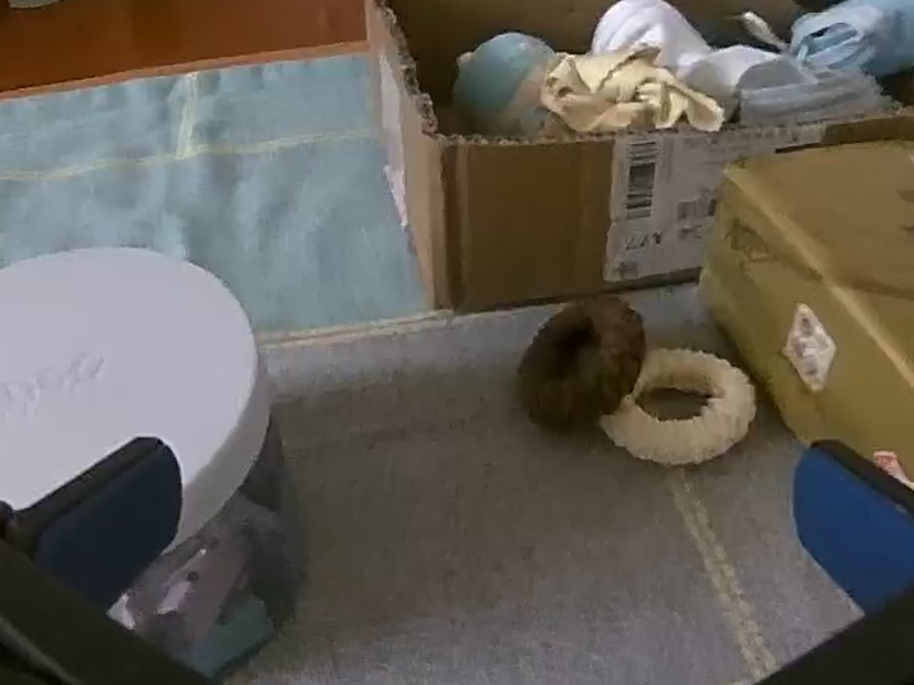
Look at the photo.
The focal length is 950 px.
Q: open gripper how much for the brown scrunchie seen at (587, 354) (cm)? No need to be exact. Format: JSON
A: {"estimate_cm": 4}
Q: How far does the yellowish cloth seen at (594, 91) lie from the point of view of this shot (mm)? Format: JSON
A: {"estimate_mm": 327}
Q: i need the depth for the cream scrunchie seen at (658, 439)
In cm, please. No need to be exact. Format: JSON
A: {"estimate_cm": 26}
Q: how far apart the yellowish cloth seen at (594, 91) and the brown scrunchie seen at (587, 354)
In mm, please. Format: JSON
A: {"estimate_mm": 99}
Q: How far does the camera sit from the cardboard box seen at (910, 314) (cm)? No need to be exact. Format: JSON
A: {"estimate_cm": 22}
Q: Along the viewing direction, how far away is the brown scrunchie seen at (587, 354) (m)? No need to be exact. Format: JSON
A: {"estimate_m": 0.28}
